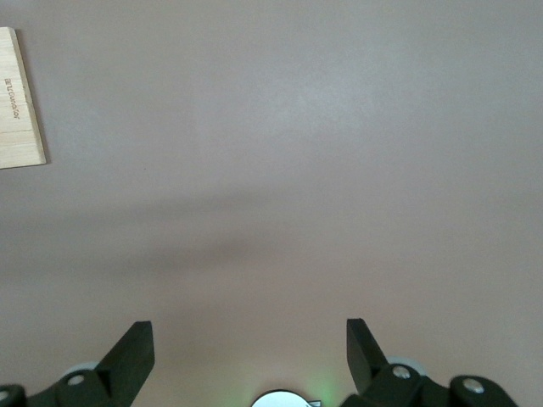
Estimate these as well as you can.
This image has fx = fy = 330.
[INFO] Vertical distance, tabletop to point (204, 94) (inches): 0.0
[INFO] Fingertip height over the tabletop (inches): 19.1
